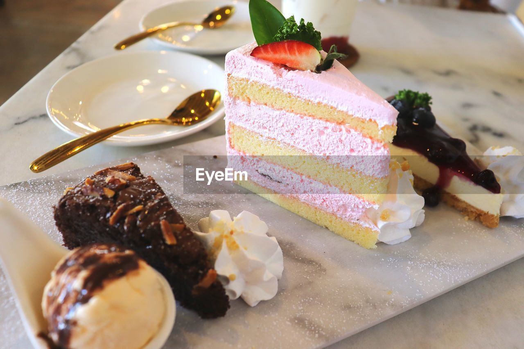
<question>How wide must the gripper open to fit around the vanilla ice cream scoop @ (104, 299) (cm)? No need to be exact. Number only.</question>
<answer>5</answer>
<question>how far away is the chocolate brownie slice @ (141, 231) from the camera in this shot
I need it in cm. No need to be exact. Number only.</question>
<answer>29</answer>
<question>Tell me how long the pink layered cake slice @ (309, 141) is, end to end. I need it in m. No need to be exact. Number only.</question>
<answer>0.13</answer>
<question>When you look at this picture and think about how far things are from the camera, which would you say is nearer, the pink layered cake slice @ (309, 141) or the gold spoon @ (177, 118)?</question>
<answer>pink layered cake slice</answer>
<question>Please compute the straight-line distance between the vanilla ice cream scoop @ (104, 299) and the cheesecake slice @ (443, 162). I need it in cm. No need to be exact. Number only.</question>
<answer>22</answer>
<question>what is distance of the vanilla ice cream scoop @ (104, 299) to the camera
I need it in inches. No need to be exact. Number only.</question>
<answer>10</answer>
